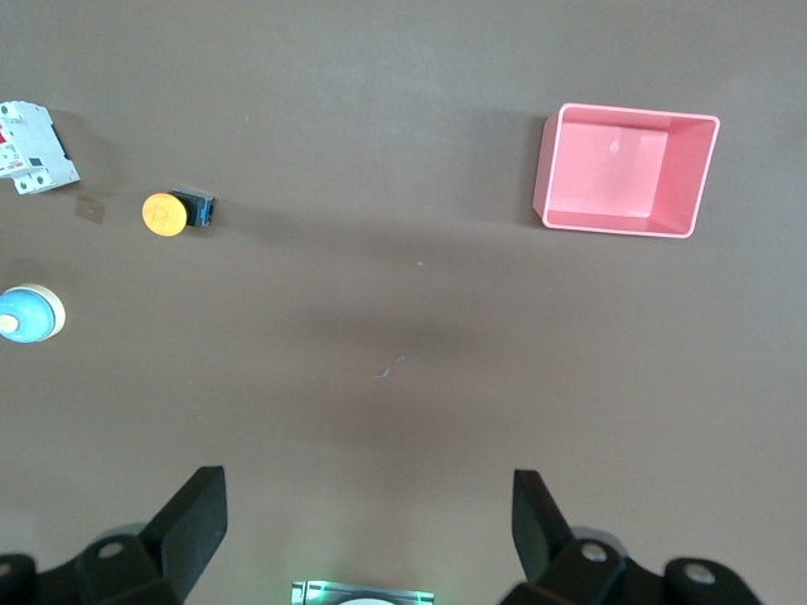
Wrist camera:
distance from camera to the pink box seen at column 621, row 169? ~50.7cm
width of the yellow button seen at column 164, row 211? ~4.0cm
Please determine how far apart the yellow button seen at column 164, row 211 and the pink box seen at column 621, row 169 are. ~45.1cm
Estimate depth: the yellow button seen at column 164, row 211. ~43.8cm
